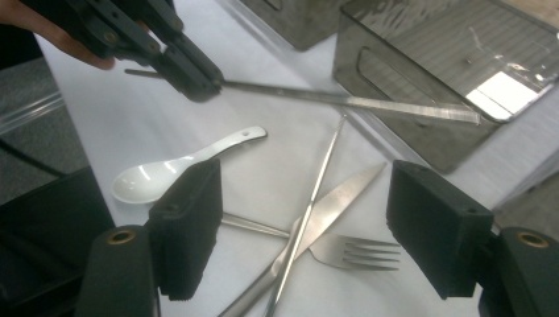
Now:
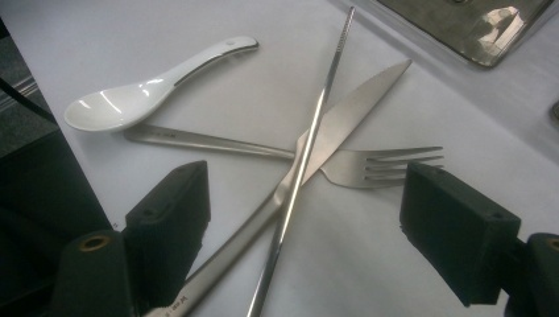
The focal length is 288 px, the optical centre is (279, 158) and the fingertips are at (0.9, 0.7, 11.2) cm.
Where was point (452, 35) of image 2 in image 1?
[419, 144]
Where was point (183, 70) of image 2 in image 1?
[209, 153]
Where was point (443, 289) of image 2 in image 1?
out of view
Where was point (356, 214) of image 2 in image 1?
[335, 289]
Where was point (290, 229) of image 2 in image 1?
[282, 296]
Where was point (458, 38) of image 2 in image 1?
[423, 147]
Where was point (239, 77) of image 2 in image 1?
[250, 162]
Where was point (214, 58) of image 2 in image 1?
[232, 147]
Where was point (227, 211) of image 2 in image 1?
[233, 277]
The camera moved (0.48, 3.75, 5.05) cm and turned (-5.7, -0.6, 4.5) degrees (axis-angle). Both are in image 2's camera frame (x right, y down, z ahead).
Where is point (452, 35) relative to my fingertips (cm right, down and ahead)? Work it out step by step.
In image 1: (419, 144)
Lens distortion: small
With the camera's turn undone = (419, 144) rotated by (5.7, 0.6, -4.5) degrees = (422, 104)
Shift in y = 104 - 35 = 69 px
Pixels from centre = 104 - 158 = -54 px
Depth = (focal length * move down - pixels from centre * move ahead) / shift = (288 * 3.75 - (-54) * 5.05) / 69 = (1080 - (-272.7)) / 69 = 1352.7 / 69 = 19.6 cm
Right of the camera: about 12.0 cm
Down from the camera: about -8.5 cm
Offset = (right, down, depth) - fingertips = (12.0, -8.5, 19.6) - (0.9, 0.7, 11.2) = (11.1, -9.2, 8.4) cm
Would the fingertips close on that exact spot? no
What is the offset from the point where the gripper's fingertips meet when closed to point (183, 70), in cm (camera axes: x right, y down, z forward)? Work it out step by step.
In image 1: (209, 153)
Lens distortion: small
With the camera's turn undone = (209, 153) rotated by (5.7, 0.6, -4.5) degrees = (210, 130)
Shift in y = 130 - 70 = 60 px
Pixels from centre = 130 - 158 = -28 px
Depth = (focal length * move down - pixels from centre * move ahead) / shift = (288 * 3.75 - (-28) * 5.05) / 60 = (1080 - (-141.4)) / 60 = 1221.4 / 60 = 20.4 cm
Right of the camera = (x - centre x) * depth / focal length = (183 - 279) * 20.4 / 288 = -6.8 cm
Down from the camera = (y - centre y) * depth / focal length = (70 - 158) * 20.4 / 288 = -6.2 cm
Offset = (right, down, depth) - fingertips = (-6.8, -6.2, 20.4) - (0.9, 0.7, 11.2) = (-7.7, -6.9, 9.2) cm
Would the fingertips close on that exact spot? no
